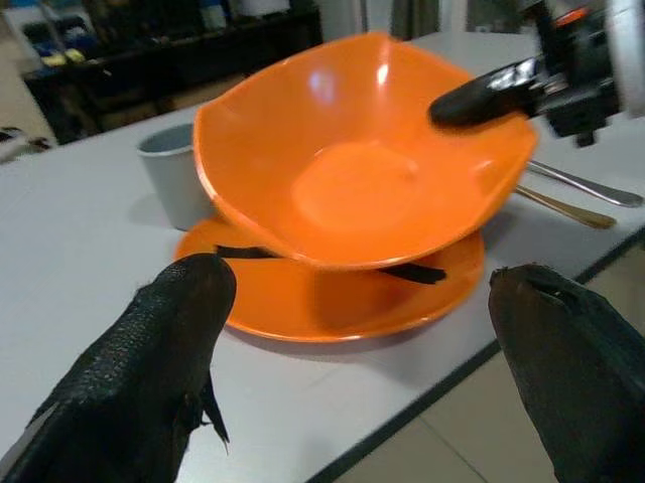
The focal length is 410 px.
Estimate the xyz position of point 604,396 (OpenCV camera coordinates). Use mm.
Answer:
(42, 23, 62)

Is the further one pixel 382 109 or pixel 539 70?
pixel 382 109

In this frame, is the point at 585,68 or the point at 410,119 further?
the point at 410,119

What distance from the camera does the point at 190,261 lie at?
86 millimetres

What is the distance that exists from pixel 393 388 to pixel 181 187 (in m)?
0.241

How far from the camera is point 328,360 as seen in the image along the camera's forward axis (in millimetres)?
240

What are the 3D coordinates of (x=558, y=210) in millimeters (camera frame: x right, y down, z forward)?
(181, -24, 319)

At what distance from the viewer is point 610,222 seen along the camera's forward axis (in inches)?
11.76

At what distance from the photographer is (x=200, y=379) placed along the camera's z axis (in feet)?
0.261

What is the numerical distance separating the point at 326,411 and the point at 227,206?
0.389ft

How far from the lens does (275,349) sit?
25.1cm

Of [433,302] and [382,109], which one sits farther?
[382,109]

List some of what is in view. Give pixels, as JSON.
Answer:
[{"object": "thin dark strip", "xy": [408, 273]}]

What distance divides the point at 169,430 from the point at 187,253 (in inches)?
10.75

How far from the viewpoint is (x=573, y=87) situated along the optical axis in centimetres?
20.8

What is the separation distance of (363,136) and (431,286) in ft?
0.408

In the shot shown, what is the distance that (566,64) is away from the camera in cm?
20.8

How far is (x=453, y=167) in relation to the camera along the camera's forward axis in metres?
0.265
